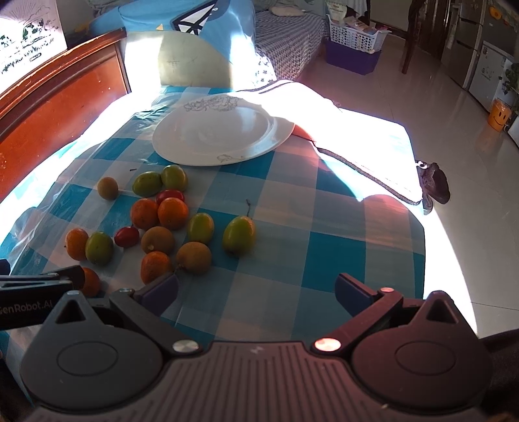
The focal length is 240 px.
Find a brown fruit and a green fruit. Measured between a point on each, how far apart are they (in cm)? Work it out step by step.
Brown fruit: at (194, 258), depth ≈ 18.5 cm
Green fruit: at (238, 234), depth ≈ 19.9 cm
Gap across the image ≈ 3.9 cm
Depth gap = 19.9 - 18.5 = 1.4 cm
Distance = √(gap across the image² + depth gap²) = √(3.9² + 1.4²) = 4.1 cm
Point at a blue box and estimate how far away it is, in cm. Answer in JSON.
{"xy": [351, 59], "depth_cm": 134.0}
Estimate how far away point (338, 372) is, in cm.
4.5
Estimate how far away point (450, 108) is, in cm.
124.3
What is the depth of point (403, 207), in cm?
24.2
